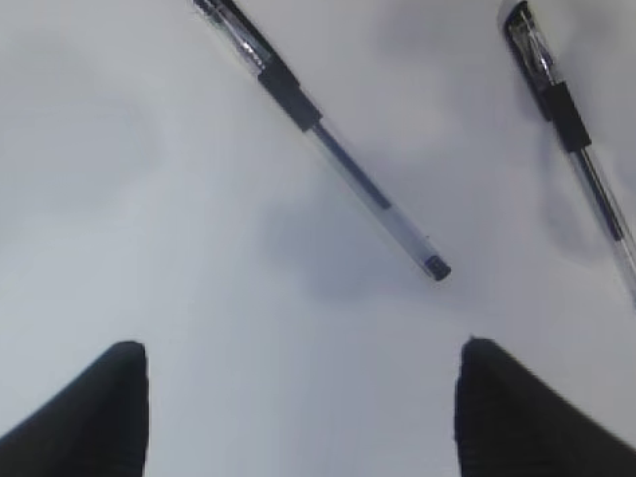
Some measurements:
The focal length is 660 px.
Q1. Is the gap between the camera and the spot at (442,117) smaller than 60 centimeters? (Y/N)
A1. Y

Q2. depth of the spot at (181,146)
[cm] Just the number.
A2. 26

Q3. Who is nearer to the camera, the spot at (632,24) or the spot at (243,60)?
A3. spot at (243,60)

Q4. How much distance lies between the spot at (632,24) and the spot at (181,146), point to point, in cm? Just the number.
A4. 21

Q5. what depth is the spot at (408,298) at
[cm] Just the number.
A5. 28

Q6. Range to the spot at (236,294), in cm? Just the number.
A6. 26

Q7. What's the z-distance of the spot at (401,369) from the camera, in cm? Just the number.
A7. 28

